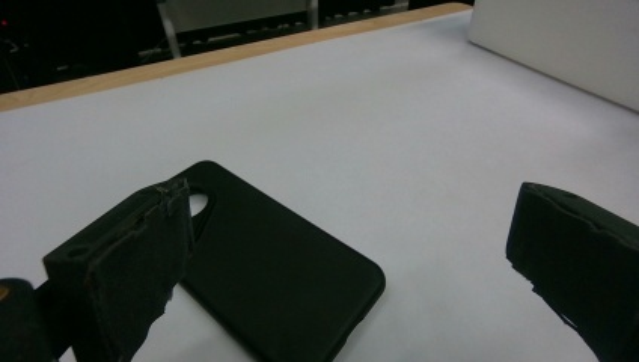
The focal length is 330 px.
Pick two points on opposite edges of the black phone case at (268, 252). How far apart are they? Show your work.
Real span ≈ 7.7 cm
Opposite edges: (223, 324), (293, 213)
Apparent span = sqrt((293 - 223)^2 + (324 - 213)^2) = 131 px
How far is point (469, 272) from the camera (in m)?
0.190
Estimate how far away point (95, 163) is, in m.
0.254
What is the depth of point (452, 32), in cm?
47.7
